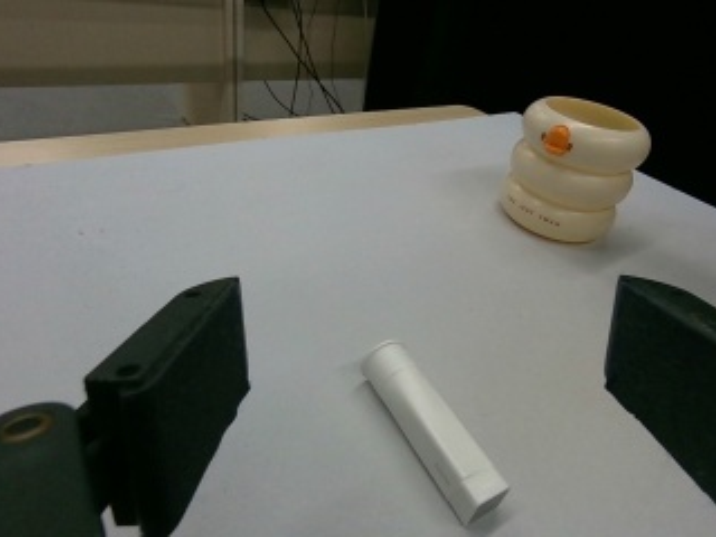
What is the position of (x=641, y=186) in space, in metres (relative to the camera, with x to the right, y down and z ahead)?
(0.331, -0.096, 0.545)

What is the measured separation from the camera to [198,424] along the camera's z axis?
7.8 cm

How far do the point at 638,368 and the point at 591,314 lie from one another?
0.27 m

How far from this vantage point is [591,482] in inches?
8.79

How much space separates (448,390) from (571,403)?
0.07m

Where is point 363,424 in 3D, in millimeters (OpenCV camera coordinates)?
(3, 75, 235)

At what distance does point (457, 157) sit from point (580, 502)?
0.40 m

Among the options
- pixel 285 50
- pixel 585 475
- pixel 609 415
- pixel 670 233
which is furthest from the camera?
pixel 285 50

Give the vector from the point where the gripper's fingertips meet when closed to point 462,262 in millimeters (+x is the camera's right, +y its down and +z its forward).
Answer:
(61, -11, 250)

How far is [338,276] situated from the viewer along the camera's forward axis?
328 millimetres

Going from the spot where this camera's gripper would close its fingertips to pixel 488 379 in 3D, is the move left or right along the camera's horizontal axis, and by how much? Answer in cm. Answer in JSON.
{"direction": "right", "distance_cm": 5.6}

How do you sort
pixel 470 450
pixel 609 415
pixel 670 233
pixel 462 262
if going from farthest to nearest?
pixel 670 233 > pixel 462 262 > pixel 609 415 > pixel 470 450

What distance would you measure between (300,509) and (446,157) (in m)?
0.42

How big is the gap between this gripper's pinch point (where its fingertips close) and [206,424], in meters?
0.06

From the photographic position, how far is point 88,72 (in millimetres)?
1523

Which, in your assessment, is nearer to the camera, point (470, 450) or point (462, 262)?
point (470, 450)

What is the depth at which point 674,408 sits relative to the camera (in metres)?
0.08

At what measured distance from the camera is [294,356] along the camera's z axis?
10.40 inches

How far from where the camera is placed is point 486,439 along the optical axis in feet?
0.78

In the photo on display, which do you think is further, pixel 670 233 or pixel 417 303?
pixel 670 233

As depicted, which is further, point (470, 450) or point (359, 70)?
point (359, 70)

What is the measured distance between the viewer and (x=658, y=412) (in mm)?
83

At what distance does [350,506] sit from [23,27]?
1.67 metres

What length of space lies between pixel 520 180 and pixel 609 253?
100 mm

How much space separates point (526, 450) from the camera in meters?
0.23

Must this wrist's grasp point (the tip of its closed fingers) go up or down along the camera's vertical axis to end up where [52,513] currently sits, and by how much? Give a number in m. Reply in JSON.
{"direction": "down", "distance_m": 0.017}

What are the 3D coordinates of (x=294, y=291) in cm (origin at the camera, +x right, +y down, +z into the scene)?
(-4.0, 1.5, 30.9)
